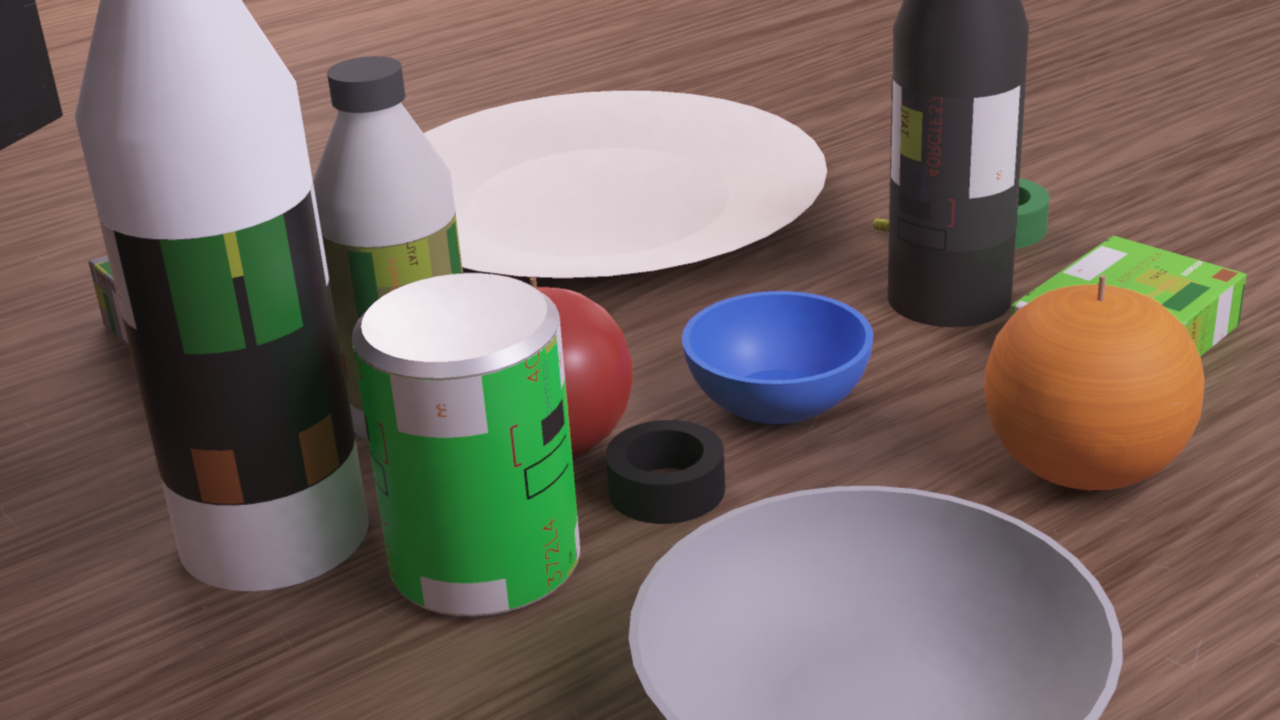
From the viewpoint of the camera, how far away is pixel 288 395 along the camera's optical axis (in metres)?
0.604

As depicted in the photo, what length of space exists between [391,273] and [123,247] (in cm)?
13.2

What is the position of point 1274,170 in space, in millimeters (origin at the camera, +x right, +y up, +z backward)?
(353, 105, -922)

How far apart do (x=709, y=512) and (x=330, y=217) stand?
195mm

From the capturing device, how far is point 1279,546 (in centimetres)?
62.7

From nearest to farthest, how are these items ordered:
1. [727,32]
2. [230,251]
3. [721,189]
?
[230,251] < [721,189] < [727,32]

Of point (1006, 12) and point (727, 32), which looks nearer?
point (1006, 12)

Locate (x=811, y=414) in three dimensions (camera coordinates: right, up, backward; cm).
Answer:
(7.3, -2.3, -70.5)

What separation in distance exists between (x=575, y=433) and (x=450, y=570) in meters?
0.097

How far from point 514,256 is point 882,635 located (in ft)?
1.137

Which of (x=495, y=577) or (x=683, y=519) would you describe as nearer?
(x=495, y=577)

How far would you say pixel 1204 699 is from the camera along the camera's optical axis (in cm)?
55.7

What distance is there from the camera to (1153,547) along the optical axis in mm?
631

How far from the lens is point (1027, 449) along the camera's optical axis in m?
0.643

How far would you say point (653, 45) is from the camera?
116.1 centimetres

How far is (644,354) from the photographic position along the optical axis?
78.1 centimetres

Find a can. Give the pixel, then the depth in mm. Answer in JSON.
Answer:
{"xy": [469, 442], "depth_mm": 573}

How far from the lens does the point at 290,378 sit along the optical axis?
0.603 m
